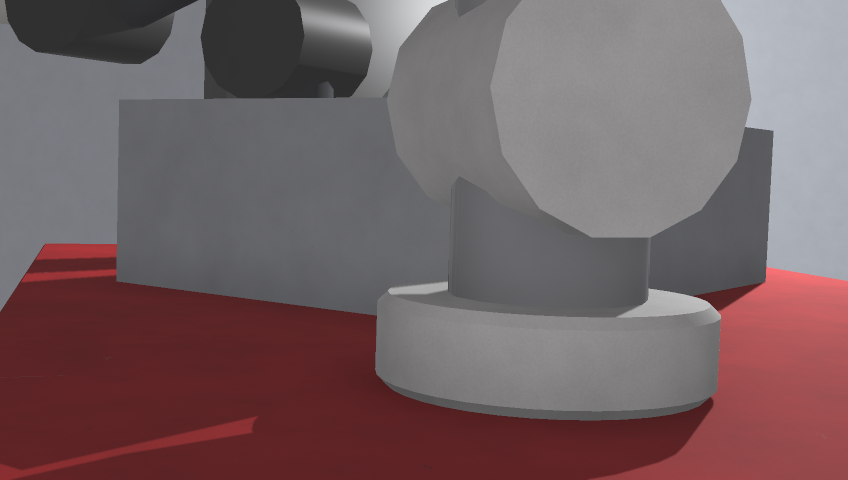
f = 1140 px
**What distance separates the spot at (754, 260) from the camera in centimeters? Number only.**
88.7

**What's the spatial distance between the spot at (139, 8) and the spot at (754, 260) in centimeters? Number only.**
56.8

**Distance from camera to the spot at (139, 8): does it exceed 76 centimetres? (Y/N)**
Y

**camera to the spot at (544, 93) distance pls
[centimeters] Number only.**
37.8

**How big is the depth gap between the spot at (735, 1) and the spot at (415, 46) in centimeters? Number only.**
317.4

